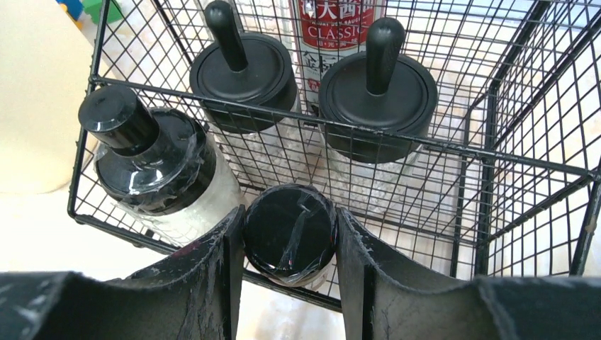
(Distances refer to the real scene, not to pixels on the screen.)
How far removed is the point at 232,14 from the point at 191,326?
14.1 cm

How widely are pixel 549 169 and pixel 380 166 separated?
0.252 ft

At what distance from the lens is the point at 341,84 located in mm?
164

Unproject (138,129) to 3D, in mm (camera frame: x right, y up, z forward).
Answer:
(-71, 19, 133)

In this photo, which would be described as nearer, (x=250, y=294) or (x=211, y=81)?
(x=211, y=81)

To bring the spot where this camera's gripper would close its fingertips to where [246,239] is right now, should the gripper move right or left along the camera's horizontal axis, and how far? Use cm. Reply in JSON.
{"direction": "left", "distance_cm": 1.8}

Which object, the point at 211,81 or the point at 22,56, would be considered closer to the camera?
the point at 211,81

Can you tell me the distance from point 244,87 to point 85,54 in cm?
26.7

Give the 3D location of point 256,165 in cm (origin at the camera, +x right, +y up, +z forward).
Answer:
(-3.4, 0.5, 23.7)

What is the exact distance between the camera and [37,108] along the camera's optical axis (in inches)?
11.08

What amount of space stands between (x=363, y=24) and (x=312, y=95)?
71 mm

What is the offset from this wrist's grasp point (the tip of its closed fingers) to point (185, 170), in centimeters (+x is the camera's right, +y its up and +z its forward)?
(-5.3, 2.1, 0.2)

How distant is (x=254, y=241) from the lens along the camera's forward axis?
124 millimetres

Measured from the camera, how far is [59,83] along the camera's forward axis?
0.987 feet

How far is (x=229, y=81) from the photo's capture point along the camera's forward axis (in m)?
0.176

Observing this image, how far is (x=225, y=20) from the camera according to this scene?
150 millimetres

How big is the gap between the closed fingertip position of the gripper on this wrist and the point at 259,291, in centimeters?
14.1

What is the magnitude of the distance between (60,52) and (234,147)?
235 millimetres

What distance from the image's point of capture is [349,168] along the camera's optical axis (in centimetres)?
18.3

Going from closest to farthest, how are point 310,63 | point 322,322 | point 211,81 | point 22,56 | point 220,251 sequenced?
1. point 220,251
2. point 211,81
3. point 310,63
4. point 322,322
5. point 22,56

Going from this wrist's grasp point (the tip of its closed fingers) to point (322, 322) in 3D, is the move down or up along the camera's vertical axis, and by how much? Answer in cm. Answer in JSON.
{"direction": "down", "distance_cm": 10.0}

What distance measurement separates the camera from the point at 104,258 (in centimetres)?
29.1

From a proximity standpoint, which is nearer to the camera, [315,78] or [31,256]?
[315,78]

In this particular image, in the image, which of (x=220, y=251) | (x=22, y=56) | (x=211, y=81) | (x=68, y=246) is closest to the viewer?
(x=220, y=251)

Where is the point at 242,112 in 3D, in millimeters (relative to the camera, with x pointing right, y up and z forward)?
(-32, 33, 170)

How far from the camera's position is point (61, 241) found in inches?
12.05

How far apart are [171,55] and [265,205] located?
0.376 metres
